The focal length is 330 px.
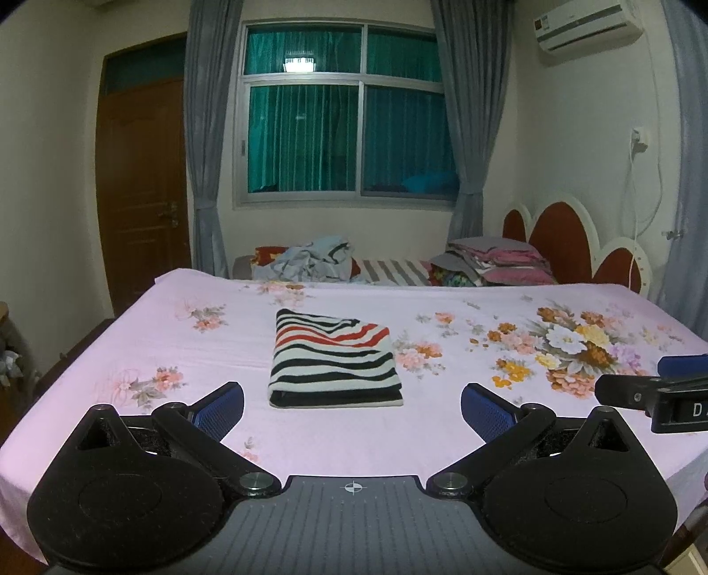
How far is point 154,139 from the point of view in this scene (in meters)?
1.814

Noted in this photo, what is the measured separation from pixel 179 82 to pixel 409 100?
166.7 centimetres

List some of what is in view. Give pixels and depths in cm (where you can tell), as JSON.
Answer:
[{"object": "window", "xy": [349, 115]}, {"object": "striped garment", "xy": [334, 361], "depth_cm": 61.6}, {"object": "pink floral bed sheet", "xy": [442, 419], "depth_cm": 51.0}, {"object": "door", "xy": [141, 189], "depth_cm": 193.7}, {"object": "red headboard", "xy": [571, 243], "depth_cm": 156.8}]

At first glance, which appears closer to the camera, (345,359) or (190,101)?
(345,359)

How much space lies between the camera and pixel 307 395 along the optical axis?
21.28 inches

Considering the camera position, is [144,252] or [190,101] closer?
[190,101]

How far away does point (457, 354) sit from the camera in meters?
0.682

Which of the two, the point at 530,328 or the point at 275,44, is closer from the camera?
the point at 530,328

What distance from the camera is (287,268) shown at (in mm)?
1674

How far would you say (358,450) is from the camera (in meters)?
0.442

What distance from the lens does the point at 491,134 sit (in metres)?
2.046

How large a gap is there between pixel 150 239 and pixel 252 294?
1755mm

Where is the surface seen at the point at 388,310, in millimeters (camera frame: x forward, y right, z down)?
(868, 91, 16)

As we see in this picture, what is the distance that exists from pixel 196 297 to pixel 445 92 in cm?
213.8

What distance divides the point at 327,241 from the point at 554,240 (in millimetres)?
1395

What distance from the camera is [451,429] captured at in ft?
1.615

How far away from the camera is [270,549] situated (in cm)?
4.2

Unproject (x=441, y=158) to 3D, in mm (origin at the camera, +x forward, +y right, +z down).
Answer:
(2238, 652, -1090)
